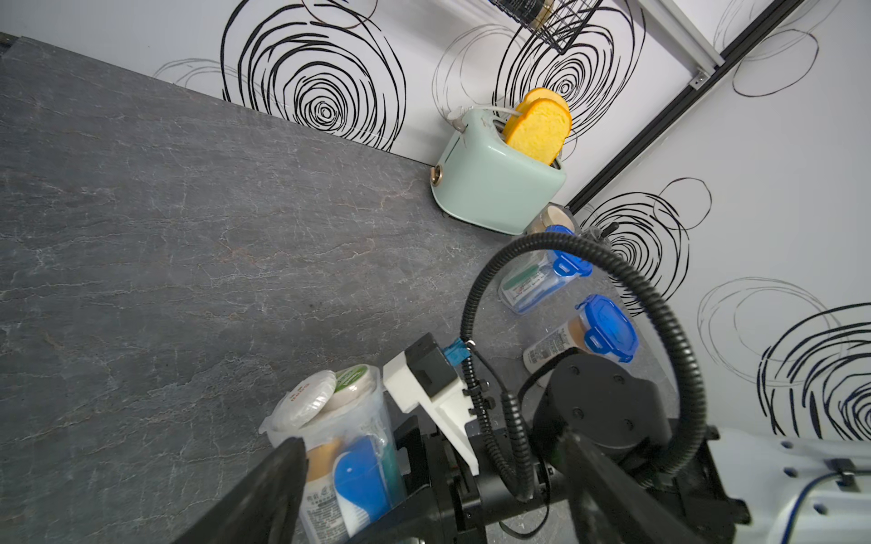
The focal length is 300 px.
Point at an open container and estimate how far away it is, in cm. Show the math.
Position in the image: (372, 414)
Edge pixels: (308, 377), (374, 520)
Span in the image = sqrt((374 - 308)**2 + (520 - 377)**2) = 157 px
Real span ~ 9.7 cm
Distance = focal length * real span / span in the image = 300 * 9.7 / 157 = 18.5 cm
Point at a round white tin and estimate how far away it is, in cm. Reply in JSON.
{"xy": [305, 400], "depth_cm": 18.7}
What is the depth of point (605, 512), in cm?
7.2
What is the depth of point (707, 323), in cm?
67.3
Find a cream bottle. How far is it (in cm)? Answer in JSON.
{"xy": [323, 499], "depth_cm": 18.7}
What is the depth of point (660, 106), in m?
0.76
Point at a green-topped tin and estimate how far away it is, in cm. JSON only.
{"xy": [353, 376], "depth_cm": 20.9}
